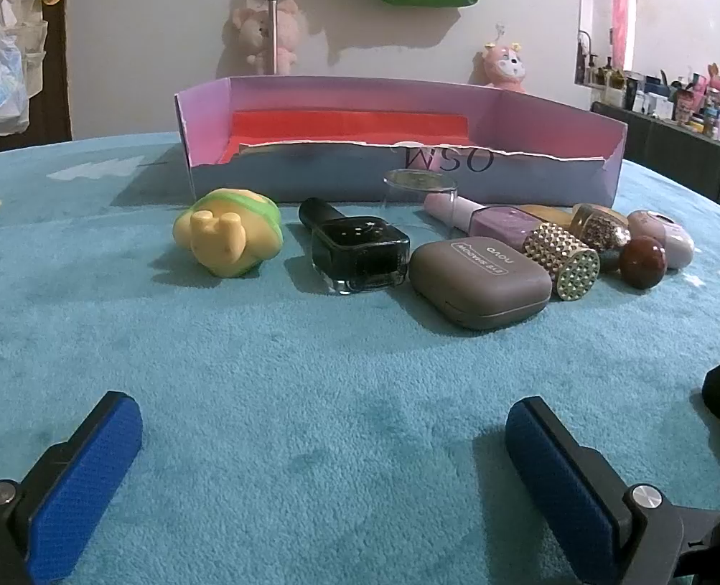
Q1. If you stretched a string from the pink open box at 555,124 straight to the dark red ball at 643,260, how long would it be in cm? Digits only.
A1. 23.8

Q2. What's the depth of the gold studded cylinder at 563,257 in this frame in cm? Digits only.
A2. 17.3

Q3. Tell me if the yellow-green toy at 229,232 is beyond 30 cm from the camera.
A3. no

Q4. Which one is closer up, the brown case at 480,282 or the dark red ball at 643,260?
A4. brown case

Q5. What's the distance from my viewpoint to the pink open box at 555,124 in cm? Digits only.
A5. 37.1

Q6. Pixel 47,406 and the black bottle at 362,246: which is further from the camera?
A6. black bottle at 362,246

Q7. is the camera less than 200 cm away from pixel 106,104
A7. yes

